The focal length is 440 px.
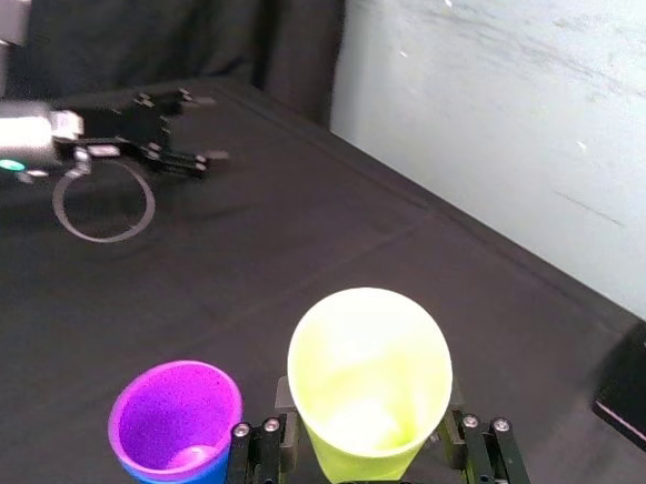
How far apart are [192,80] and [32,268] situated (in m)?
0.55

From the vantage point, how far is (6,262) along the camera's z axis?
0.44 m

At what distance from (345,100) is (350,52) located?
0.381 ft

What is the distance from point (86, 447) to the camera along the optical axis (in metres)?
0.30

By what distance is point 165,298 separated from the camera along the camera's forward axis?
0.42 m

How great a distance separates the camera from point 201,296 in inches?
16.69

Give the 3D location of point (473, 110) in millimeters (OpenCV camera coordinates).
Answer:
(282, -247, 813)

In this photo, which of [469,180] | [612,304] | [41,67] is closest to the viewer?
[612,304]

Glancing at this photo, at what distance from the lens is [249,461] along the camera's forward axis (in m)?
0.14

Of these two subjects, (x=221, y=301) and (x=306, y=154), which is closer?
(x=221, y=301)

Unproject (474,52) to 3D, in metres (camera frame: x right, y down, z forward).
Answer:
(0.269, -0.337, 0.771)

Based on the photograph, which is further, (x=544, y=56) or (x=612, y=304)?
(x=544, y=56)

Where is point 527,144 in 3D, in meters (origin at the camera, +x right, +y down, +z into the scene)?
(0.355, -0.169, 0.747)

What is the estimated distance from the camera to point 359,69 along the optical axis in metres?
1.01

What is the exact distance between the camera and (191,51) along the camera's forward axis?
84.3 cm

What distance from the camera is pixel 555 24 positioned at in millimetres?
649

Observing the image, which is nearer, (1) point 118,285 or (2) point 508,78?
(1) point 118,285

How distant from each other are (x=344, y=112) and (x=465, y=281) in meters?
0.75

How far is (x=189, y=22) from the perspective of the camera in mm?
803

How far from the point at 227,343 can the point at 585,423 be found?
305 mm

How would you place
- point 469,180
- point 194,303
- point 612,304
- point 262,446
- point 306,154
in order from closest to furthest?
point 262,446, point 194,303, point 612,304, point 306,154, point 469,180

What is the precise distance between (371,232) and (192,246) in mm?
205

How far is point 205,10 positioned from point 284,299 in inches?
24.83
